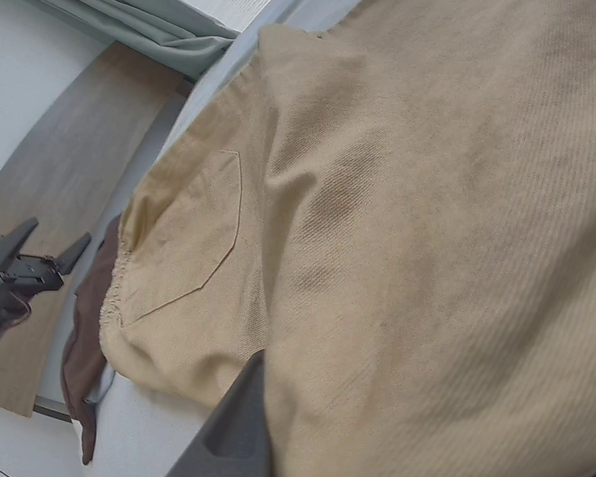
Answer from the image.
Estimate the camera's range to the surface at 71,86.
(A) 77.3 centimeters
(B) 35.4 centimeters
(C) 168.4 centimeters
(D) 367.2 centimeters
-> (A) 77.3 centimeters
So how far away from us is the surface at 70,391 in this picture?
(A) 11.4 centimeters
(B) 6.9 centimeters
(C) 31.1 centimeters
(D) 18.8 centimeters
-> (C) 31.1 centimeters
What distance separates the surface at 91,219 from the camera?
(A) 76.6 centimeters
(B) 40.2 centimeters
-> (A) 76.6 centimeters
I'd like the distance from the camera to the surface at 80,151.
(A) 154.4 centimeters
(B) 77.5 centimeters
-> (B) 77.5 centimeters
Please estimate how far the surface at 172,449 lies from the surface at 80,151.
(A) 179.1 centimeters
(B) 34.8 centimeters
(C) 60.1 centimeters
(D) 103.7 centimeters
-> (D) 103.7 centimeters
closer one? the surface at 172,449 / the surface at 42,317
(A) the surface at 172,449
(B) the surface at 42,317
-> (A) the surface at 172,449
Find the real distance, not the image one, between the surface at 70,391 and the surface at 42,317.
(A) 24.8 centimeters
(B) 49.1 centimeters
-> (B) 49.1 centimeters
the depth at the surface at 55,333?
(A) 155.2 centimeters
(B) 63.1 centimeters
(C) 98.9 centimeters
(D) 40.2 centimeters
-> (B) 63.1 centimeters
